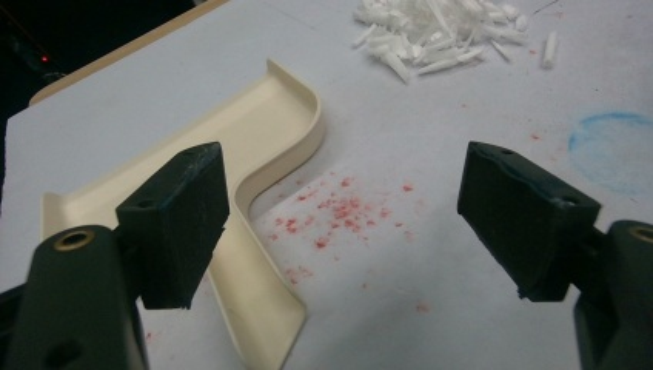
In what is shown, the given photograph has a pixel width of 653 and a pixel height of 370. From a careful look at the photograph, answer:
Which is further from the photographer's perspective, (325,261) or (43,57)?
(43,57)

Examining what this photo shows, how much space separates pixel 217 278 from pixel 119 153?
15.1 centimetres

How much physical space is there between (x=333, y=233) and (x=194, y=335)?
7.6 centimetres

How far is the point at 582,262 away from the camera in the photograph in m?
0.071

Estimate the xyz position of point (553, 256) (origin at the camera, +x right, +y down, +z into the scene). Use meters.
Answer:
(0.050, 0.016, 0.074)

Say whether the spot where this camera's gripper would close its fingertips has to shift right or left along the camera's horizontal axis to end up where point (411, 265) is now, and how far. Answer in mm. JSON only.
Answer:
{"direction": "right", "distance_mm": 32}

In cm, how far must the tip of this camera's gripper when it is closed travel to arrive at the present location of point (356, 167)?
7.6

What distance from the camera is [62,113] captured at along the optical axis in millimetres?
312

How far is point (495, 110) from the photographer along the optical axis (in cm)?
18.3

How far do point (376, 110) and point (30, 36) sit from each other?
1927 millimetres

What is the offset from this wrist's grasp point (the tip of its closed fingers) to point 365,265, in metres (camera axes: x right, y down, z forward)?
(0.012, 0.040, 0.039)

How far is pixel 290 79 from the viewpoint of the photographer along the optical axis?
22.7 centimetres

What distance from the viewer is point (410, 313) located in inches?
5.14

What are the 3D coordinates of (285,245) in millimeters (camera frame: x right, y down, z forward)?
(-20, 30, 163)

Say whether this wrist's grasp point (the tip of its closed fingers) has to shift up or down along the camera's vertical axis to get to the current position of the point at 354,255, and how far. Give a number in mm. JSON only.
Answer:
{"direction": "down", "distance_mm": 36}

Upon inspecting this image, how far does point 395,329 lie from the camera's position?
0.421 ft

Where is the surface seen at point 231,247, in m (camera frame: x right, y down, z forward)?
(-0.049, 0.032, 0.171)

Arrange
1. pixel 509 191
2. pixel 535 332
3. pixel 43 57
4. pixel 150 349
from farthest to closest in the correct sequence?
1. pixel 43 57
2. pixel 150 349
3. pixel 535 332
4. pixel 509 191

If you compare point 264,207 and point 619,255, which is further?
point 264,207

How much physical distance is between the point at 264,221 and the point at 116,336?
128mm

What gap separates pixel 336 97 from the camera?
22.4cm

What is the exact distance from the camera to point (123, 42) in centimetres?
158.0

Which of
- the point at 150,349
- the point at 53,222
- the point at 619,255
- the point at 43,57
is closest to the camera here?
the point at 619,255

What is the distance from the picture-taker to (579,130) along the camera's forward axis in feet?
0.533

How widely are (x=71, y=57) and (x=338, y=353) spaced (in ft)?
6.610

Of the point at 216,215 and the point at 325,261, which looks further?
the point at 325,261

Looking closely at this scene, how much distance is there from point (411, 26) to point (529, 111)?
121mm
